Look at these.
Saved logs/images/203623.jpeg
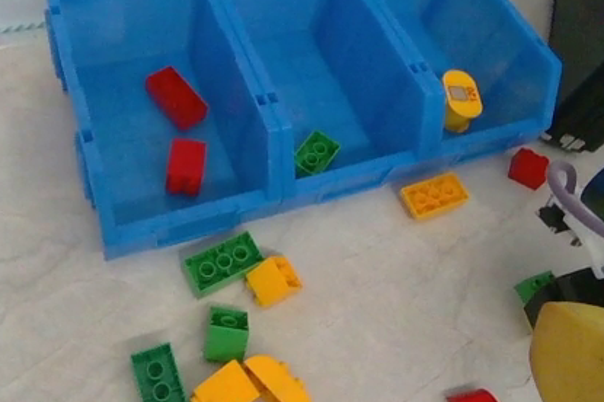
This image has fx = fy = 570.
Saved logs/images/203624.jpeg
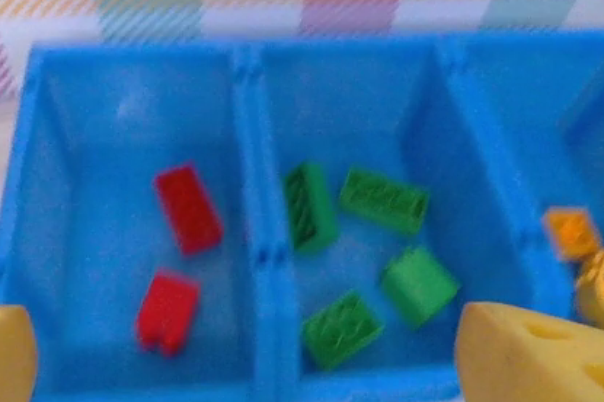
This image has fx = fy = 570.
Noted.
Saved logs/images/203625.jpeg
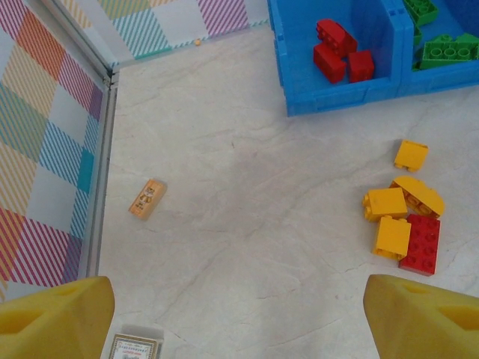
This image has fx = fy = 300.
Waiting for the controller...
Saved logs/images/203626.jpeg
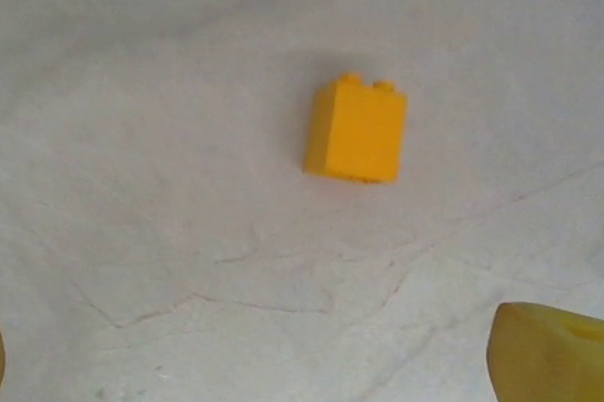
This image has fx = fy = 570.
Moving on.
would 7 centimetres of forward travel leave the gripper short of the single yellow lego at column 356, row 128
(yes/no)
yes
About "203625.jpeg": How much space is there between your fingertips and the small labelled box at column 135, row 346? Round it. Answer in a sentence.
The distance separating the small labelled box at column 135, row 346 from the fingertips is 33 centimetres.
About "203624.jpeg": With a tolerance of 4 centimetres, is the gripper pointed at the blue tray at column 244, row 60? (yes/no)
no
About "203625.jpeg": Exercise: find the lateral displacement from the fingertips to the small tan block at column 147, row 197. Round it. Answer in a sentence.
Seen from the wrist camera, the small tan block at column 147, row 197 is offset from the fingertips by 13 centimetres to the left.
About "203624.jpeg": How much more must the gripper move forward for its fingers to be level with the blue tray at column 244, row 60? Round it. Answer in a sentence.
In the gripper's forward direction, the gap from the tips to the blue tray at column 244, row 60 measures 31 centimetres.
